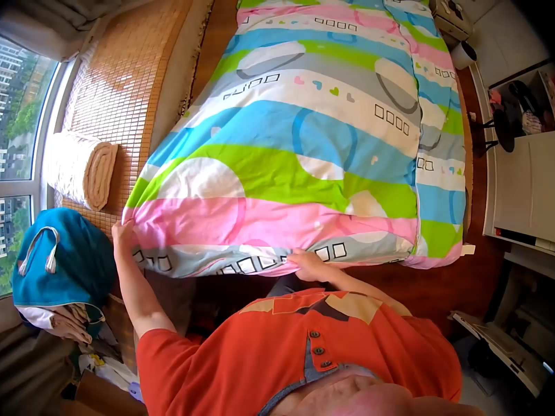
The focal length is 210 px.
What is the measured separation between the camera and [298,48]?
0.693 meters

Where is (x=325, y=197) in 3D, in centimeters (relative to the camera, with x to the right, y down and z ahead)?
(14.5, -3.2, 63.3)

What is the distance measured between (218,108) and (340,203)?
0.505 metres

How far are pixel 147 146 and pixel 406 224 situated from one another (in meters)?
0.956

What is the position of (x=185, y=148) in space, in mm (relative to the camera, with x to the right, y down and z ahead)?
(-281, -188, 596)

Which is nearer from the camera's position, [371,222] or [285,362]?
[285,362]

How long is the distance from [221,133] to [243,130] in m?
0.065

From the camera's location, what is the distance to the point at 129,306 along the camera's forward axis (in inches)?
13.19

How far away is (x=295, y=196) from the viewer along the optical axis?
632mm

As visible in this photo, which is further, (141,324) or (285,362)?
(141,324)

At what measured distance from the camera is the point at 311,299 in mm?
340

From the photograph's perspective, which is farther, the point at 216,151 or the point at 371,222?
the point at 371,222

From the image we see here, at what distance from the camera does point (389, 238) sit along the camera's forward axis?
0.676 m

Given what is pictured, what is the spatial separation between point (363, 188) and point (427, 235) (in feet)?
1.171

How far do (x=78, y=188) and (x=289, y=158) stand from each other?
72.1cm

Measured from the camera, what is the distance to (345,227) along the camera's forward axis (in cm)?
69.5

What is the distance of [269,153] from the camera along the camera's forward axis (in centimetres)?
58.9

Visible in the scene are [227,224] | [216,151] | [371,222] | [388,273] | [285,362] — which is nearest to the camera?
[285,362]

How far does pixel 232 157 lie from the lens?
1.874ft

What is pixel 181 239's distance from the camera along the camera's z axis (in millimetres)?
588

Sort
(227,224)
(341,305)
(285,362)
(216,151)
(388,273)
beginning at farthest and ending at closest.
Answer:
(388,273)
(227,224)
(216,151)
(341,305)
(285,362)

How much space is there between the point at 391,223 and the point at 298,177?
398 mm

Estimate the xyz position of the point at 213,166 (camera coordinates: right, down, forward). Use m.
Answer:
(-0.174, -0.115, 0.559)
